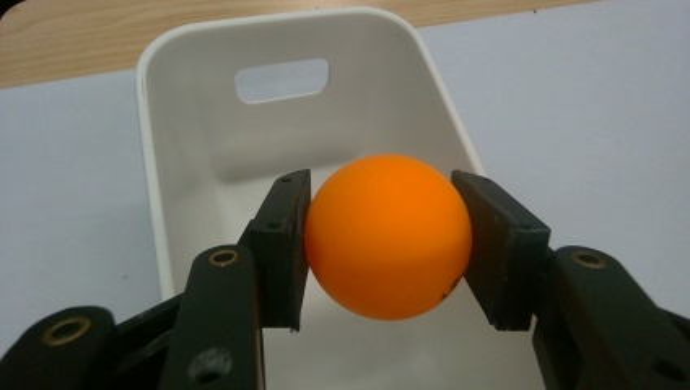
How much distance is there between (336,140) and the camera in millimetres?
195

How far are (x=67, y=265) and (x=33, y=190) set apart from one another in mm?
50

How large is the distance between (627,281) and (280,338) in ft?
0.495

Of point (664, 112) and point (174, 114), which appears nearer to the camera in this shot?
point (174, 114)

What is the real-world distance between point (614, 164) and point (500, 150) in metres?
0.081

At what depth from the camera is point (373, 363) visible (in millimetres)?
175

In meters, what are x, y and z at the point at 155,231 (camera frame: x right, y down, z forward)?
(-0.050, 0.010, 0.092)

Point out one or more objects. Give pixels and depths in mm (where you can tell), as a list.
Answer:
- white bin (187, 104): 140 mm
- orange ball (388, 236)

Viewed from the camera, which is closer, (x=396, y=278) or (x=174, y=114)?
(x=396, y=278)

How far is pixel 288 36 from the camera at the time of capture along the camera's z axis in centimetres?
13.5

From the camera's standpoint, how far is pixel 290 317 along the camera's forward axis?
0.264ft

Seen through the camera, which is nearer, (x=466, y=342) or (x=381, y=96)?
(x=466, y=342)

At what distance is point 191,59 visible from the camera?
0.128m

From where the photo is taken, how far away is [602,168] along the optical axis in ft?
0.780

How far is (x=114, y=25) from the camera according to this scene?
264 millimetres

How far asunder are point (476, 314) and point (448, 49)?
0.695ft

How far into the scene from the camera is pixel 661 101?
0.267 meters

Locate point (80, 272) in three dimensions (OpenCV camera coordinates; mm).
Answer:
(-137, 40, 181)
